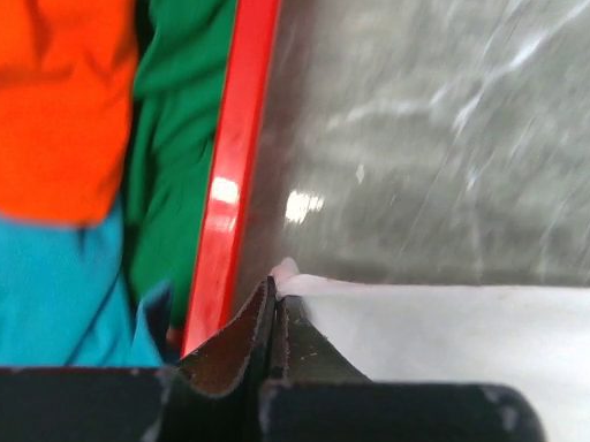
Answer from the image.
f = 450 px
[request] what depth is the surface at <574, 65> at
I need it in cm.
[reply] 22.2 cm
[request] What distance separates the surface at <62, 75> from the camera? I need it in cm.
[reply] 17.4 cm
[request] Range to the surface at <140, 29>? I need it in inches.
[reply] 7.4 in
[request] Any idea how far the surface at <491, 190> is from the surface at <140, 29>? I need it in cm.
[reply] 17.8 cm
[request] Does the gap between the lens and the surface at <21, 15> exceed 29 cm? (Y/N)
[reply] N
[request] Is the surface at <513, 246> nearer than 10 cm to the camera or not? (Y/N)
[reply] N
